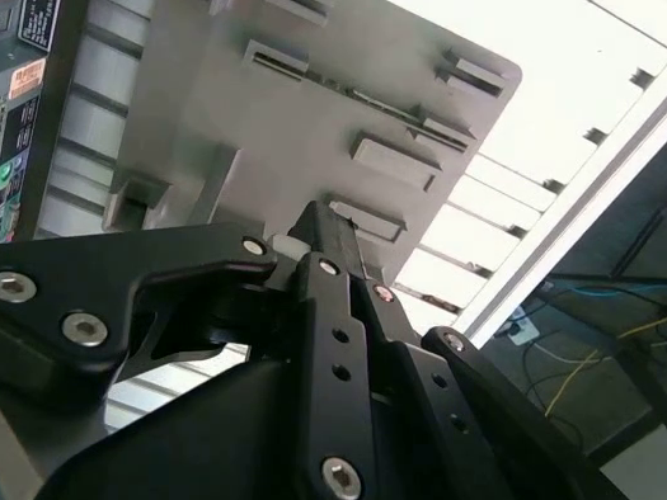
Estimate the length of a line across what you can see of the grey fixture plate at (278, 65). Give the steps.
Real size ≈ 21.7 cm
Opposite edges: (139, 70), (474, 152)
Size in the image = √((474 − 139)² + (152 − 70)²) = 345 px
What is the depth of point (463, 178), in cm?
34.3
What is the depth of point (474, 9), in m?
0.287
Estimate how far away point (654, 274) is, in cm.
124.5
